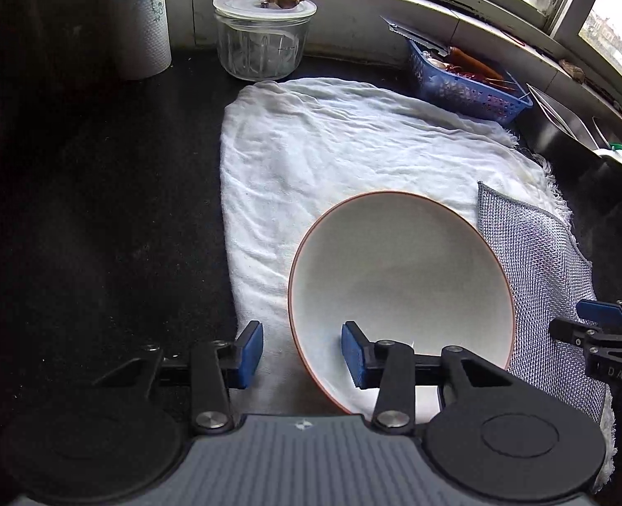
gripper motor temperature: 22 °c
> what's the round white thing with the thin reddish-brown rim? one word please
bowl
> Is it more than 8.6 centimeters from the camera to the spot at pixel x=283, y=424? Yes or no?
no
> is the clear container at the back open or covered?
it's covered with a white lid.
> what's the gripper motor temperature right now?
22 °c
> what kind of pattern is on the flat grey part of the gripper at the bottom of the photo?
it has a row of straight parallel ridges running along it.
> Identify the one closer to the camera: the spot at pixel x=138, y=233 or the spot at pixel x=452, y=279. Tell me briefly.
The spot at pixel x=452, y=279 sits closer.
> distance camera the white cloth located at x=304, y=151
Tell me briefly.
Somewhere near 23.4 centimeters.
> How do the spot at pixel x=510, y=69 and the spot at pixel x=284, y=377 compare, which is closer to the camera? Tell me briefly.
It looks like the spot at pixel x=284, y=377 is nearer.
